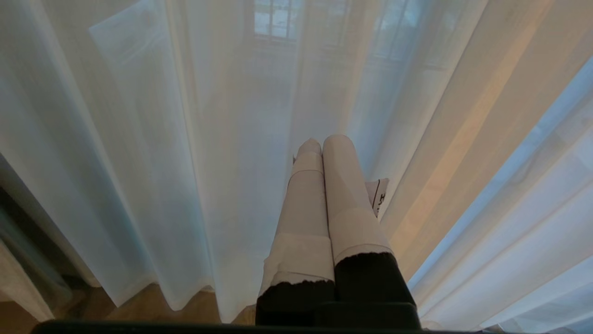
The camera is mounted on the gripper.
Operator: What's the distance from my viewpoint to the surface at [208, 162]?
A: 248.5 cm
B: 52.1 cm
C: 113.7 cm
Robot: B: 52.1 cm
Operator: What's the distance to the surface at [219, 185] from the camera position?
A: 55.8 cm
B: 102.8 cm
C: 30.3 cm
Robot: A: 55.8 cm
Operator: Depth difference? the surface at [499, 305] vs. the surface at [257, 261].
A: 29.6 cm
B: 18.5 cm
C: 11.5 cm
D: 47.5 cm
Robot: B: 18.5 cm
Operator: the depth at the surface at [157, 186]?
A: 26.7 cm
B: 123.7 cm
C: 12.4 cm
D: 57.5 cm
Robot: D: 57.5 cm
